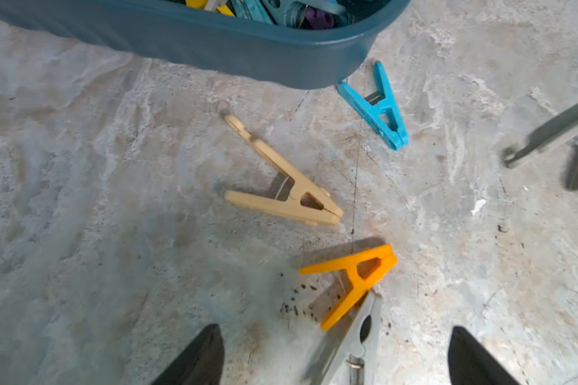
How far to the side of the end effector does the beige pin at column 301, row 190 lie? Report lengths in m.
Left by 0.017 m.
you need to point at the blue pin at column 380, row 108 - up or down in your camera picture?
Up.
State the lateral offset of the box at column 164, row 31 with respect to the gripper tips. Report lengths in m.
Left by 0.072 m.
Moving forward 0.02 m along where it's aimed, does the hand stay short of the grey clothespin at column 354, row 355? True or false?
True.
